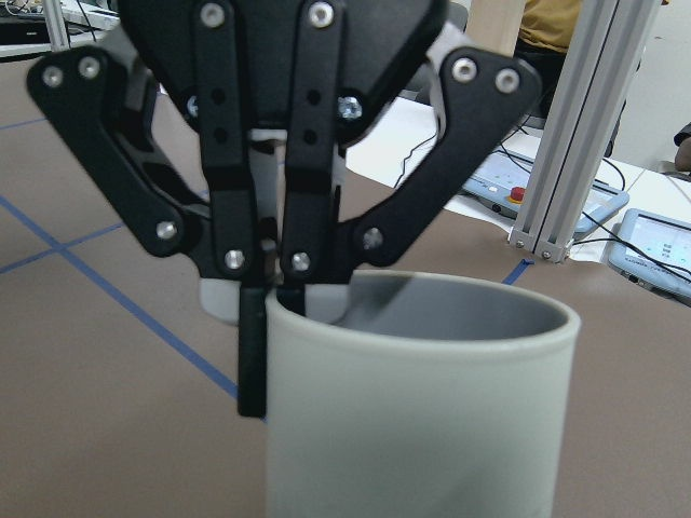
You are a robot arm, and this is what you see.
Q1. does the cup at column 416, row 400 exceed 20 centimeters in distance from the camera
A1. No.

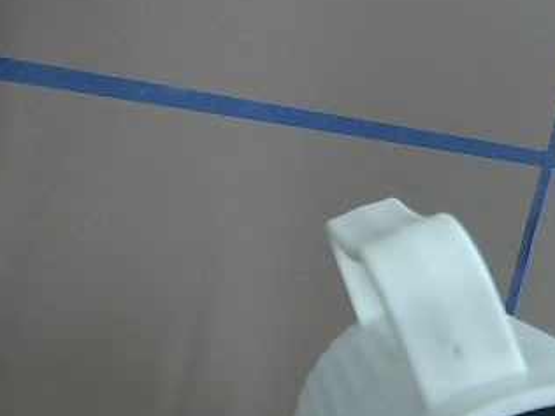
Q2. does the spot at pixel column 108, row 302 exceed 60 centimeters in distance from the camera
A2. No.

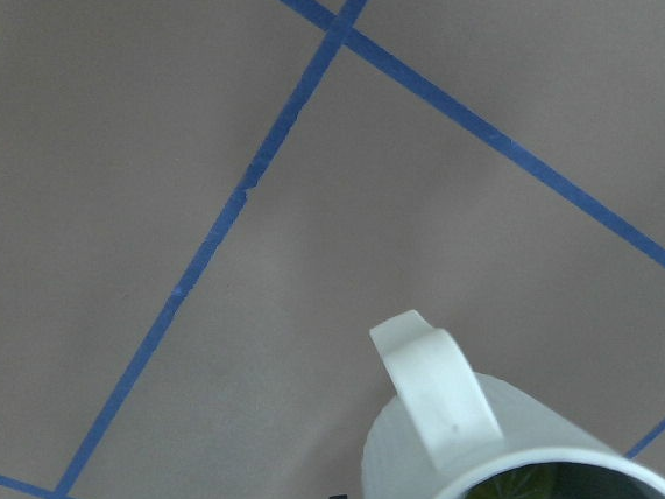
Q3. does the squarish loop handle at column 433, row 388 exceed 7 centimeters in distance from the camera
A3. Yes.

